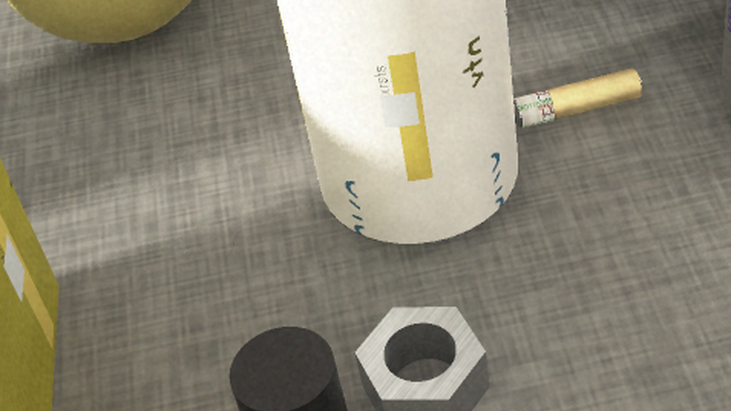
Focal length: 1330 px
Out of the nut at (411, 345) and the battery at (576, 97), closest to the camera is the nut.
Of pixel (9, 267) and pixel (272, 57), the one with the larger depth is pixel (272, 57).
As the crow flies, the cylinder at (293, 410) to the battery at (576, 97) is 16.7 cm.
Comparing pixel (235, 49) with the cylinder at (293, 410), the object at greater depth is pixel (235, 49).
